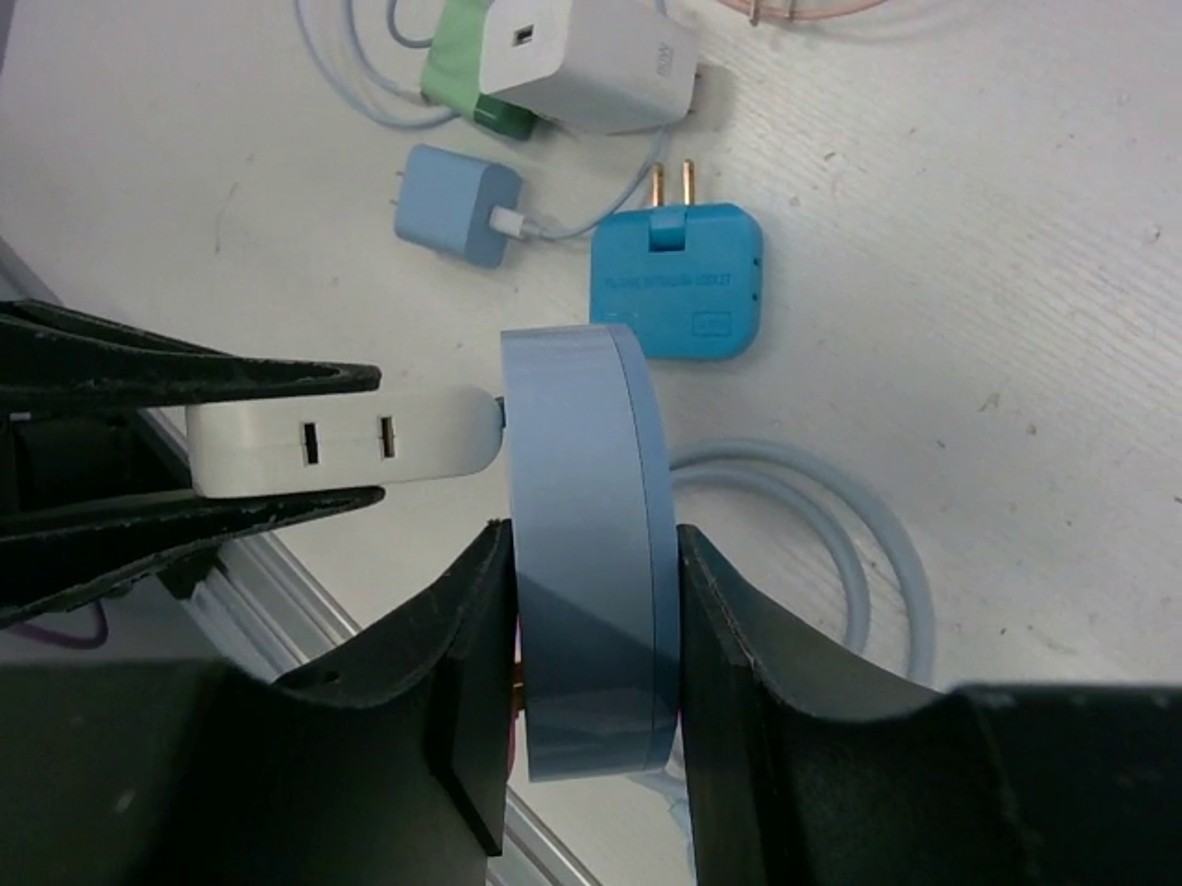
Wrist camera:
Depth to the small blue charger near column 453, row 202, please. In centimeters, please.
29.6 cm
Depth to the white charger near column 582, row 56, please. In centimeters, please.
22.3 cm
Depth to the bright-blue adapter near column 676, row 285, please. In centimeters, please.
26.7 cm
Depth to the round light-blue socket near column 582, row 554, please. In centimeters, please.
12.0 cm
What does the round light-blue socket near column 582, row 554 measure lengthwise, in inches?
3.3 in
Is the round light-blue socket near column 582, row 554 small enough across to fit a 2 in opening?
Yes
